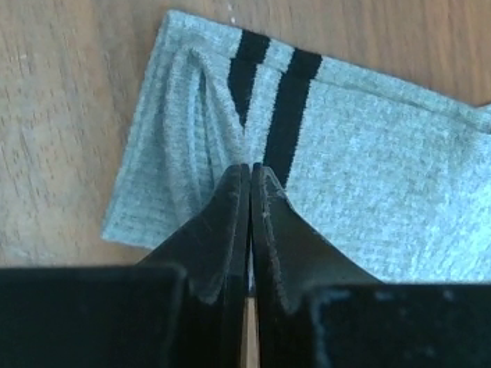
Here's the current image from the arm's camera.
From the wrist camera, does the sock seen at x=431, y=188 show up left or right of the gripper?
Right
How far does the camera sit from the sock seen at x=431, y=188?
7.8in
